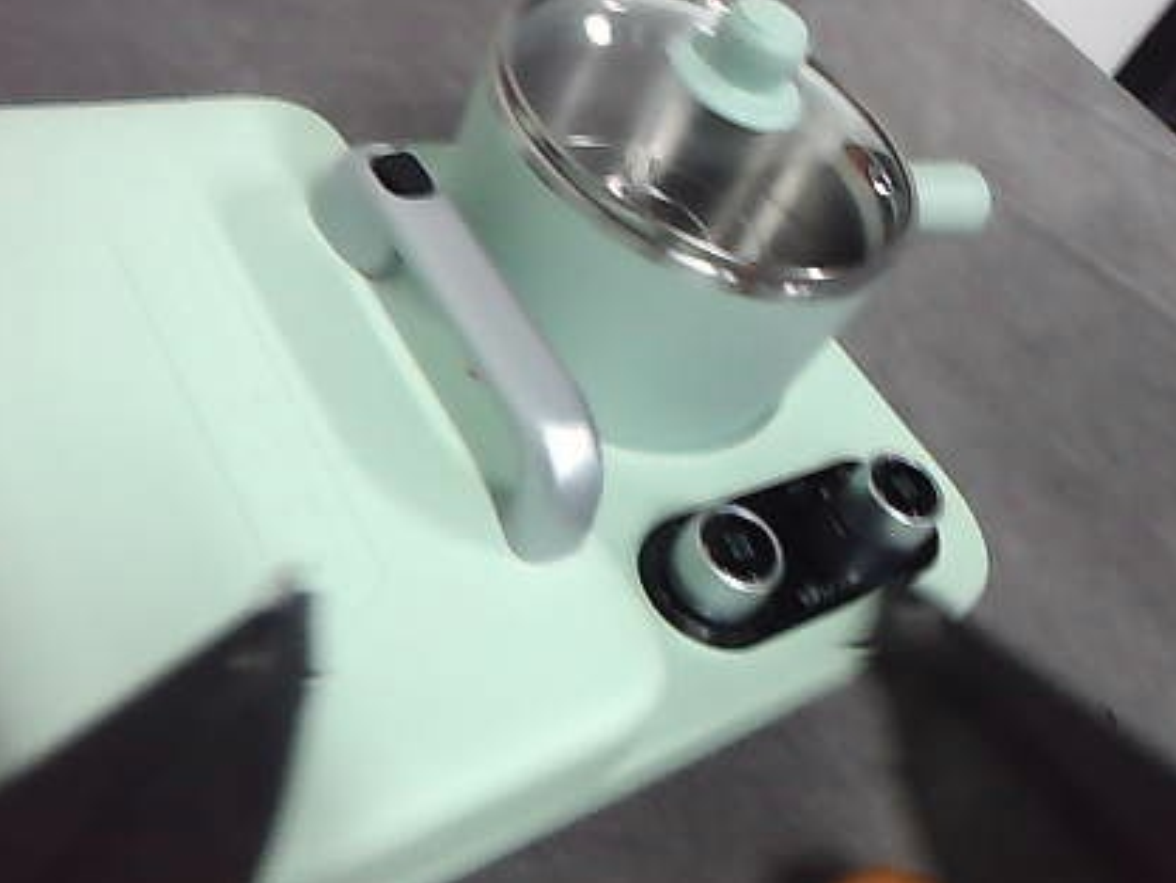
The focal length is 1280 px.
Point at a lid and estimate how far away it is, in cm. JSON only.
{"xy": [678, 114], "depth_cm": 42.6}
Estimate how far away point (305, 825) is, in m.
0.279
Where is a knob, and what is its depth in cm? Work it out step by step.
Pixel: (723, 554)
Opposite edges: (726, 506), (726, 622)
Apparent size = 622 - 506 = 116 px
Actual size ≈ 3.6 cm
Depth = focal length · actual size / apparent size = 1280 · 3.6 / 116 = 39.7 cm
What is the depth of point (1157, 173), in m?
0.916
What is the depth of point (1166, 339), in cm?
75.4
